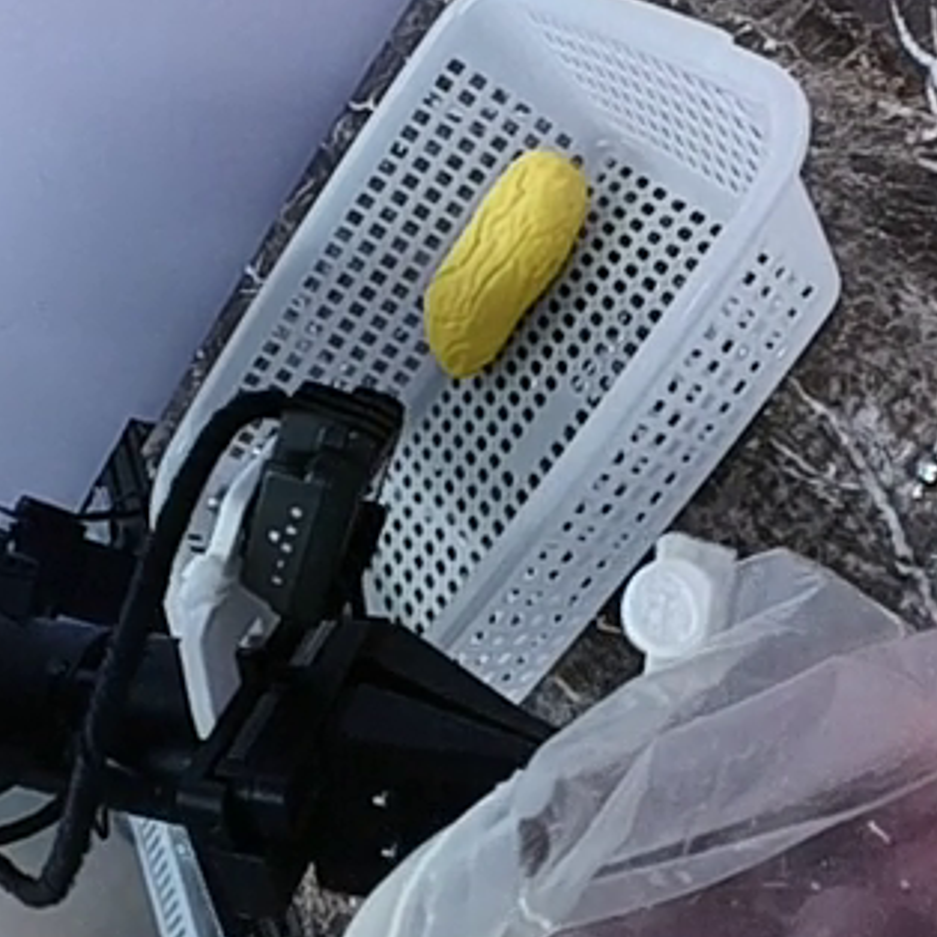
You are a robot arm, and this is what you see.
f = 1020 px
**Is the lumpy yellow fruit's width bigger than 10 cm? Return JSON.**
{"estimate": false}

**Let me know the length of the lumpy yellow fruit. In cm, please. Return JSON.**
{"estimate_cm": 11.5}

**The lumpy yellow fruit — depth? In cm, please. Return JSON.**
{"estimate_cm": 46.3}

